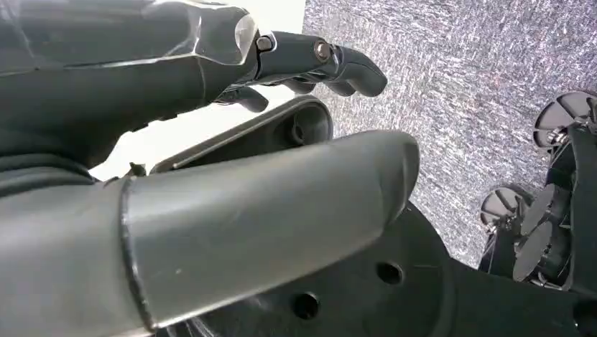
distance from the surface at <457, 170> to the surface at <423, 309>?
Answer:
57.6 centimetres.
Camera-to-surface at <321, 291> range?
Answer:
8.8 centimetres.
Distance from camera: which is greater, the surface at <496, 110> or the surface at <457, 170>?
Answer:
The surface at <457, 170>.
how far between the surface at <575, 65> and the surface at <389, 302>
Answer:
50.4 centimetres.
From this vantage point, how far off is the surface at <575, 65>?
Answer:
41.0 centimetres.
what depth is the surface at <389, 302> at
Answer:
9.8 centimetres.
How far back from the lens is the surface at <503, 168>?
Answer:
52.0 centimetres.
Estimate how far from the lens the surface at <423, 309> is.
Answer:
9.8 centimetres.
